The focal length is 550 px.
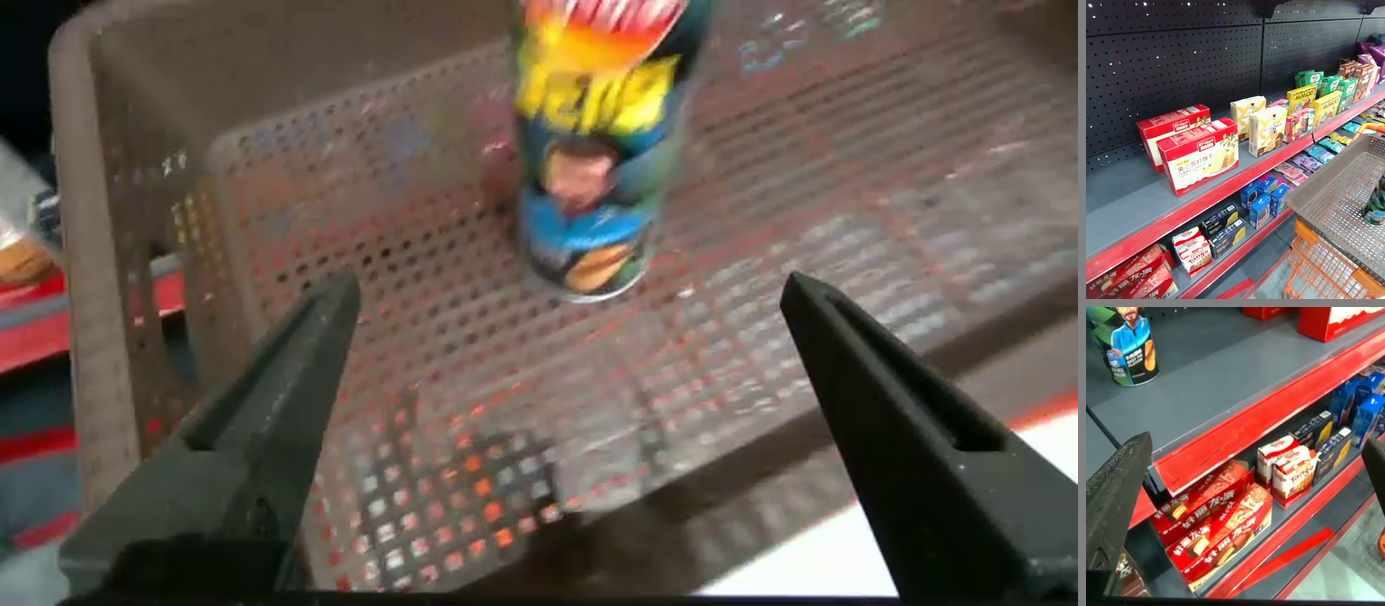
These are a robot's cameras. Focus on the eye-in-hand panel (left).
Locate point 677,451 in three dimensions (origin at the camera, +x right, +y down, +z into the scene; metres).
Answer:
(0.067, 0.072, 0.263)

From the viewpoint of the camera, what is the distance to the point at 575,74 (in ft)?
0.59

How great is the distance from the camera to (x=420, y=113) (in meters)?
0.36

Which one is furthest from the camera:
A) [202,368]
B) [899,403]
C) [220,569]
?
[202,368]

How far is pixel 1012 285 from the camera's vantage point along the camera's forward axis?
0.995 ft

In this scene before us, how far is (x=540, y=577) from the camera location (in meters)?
0.23

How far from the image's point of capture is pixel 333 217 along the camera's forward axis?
12.58 inches

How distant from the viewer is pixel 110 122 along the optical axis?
0.26 metres

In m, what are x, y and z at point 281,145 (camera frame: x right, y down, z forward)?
(-0.154, -0.093, 0.341)

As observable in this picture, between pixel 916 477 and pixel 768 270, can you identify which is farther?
pixel 768 270

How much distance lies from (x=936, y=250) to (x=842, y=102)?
117 millimetres

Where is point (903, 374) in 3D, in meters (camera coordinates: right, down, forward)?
(0.059, 0.012, 0.090)

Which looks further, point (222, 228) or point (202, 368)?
point (222, 228)

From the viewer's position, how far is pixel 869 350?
96 mm

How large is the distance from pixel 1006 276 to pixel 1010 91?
15.1 cm

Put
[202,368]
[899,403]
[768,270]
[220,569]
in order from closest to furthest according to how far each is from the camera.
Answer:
[220,569]
[899,403]
[202,368]
[768,270]

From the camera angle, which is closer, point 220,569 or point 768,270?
point 220,569

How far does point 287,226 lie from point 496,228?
0.12 m

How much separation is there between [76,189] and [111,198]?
0.01 meters

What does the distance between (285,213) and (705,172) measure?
0.808 ft

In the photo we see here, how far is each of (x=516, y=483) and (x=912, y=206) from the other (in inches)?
11.09

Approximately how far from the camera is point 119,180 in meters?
0.24

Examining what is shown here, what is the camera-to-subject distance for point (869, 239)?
318 millimetres
